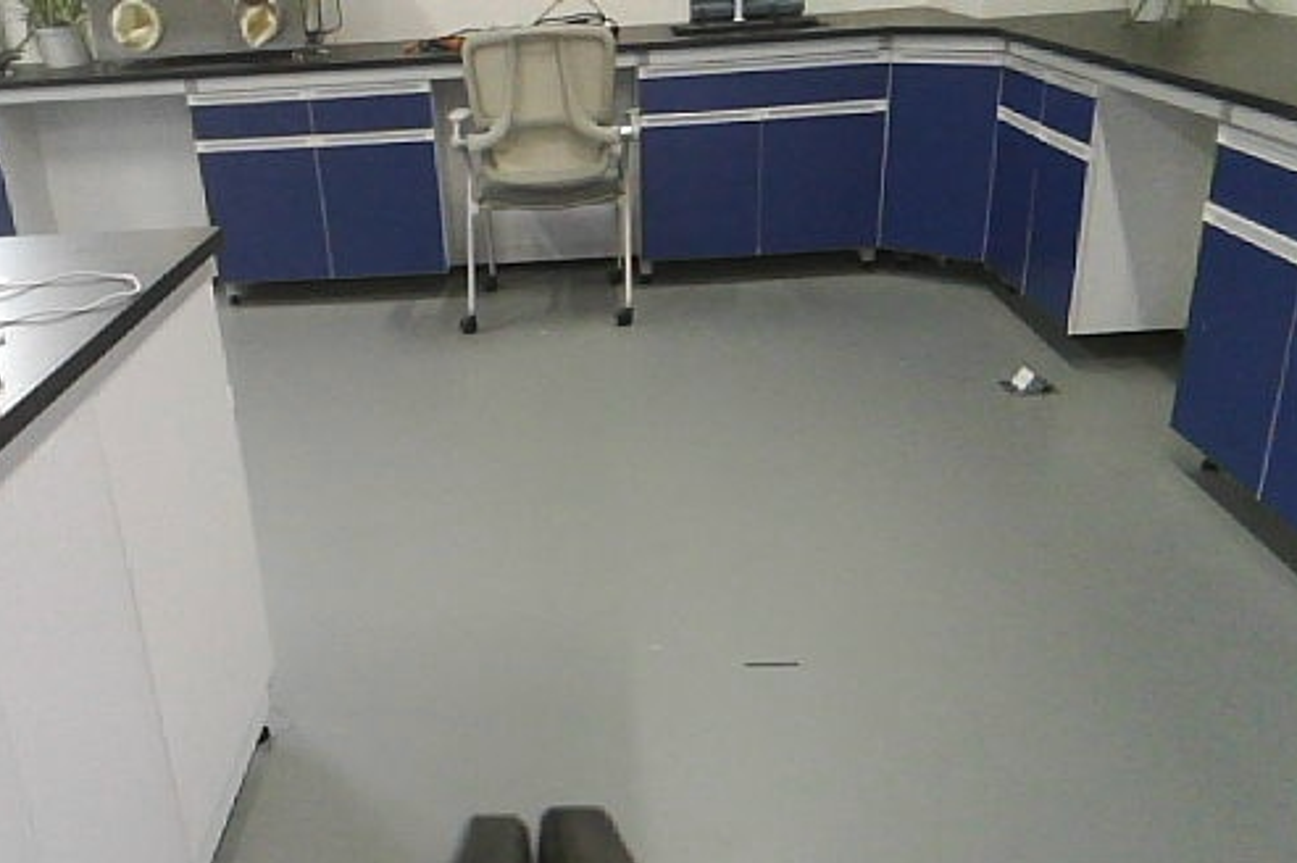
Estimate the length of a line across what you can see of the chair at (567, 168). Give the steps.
Physical span ≈ 51.3 cm
Edge pixels: (465, 173), (633, 166)
Span in the image = √((633 − 465)² + (173 − 166)²) = 168 px
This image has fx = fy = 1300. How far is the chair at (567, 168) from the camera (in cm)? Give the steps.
Depth = focal length × physical span / span in the image = 1300 × 51.3 / 168 = 397.0 cm
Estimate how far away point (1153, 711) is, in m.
1.98
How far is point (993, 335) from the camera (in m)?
3.68
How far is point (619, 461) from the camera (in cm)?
303.4
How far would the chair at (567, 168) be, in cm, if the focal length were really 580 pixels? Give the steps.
Depth = focal length × physical span / span in the image = 580 × 51.3 / 168 = 177.1 cm
